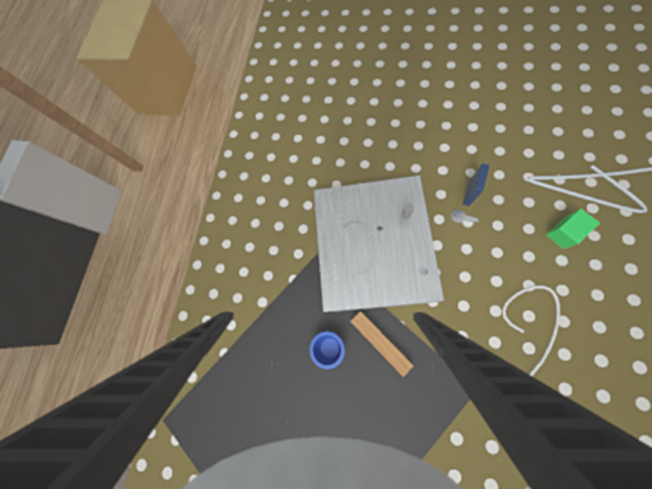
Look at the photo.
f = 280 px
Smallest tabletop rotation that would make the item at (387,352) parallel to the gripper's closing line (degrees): 46
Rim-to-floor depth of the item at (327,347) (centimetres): 3.3
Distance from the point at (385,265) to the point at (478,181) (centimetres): 17.5
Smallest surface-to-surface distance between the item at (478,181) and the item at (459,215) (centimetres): 1.2
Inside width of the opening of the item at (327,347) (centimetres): 3.9
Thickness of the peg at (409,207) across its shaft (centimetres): 1.5
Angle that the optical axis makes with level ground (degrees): 73
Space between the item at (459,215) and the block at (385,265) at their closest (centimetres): 4.0
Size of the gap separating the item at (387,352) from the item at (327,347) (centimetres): 2.7
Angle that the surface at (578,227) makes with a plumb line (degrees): 90
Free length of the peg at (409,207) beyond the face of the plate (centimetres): 2.9
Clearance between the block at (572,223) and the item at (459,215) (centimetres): 9.5
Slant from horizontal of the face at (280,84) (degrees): 0
